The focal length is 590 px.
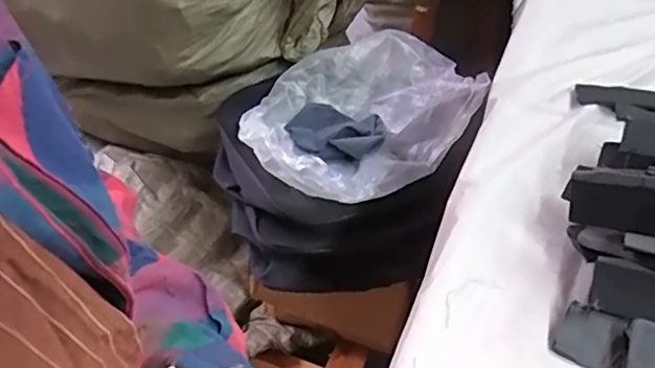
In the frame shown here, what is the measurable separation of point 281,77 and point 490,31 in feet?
2.125

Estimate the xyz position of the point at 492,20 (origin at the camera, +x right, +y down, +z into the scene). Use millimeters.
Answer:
(403, -401, 1456)

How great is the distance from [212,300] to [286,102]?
78.8 centimetres

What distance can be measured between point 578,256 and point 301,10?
866 mm

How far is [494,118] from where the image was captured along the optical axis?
0.691 metres

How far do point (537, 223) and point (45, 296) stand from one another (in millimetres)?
460

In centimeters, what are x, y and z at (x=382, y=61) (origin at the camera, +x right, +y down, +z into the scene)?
(10.6, -23.7, 114.7)

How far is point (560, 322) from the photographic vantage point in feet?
1.484

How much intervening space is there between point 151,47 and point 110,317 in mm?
971

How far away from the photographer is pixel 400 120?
1.041m

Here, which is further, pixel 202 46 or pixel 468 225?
pixel 202 46

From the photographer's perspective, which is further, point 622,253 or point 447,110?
point 447,110

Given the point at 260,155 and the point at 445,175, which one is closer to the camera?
the point at 445,175

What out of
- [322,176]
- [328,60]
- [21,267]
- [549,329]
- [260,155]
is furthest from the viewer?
[328,60]

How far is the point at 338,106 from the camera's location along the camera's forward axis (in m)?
1.125

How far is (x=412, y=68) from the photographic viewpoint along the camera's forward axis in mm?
1125

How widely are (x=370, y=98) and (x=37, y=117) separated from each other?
917 mm

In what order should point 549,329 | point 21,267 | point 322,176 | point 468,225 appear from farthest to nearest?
1. point 322,176
2. point 468,225
3. point 549,329
4. point 21,267

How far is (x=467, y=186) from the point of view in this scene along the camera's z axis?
0.574m

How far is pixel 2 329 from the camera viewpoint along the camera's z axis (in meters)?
0.177

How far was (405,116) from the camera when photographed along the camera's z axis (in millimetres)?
1038

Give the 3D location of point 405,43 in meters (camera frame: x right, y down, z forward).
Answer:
(0.149, -0.269, 1.136)

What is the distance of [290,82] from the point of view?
1.092 m
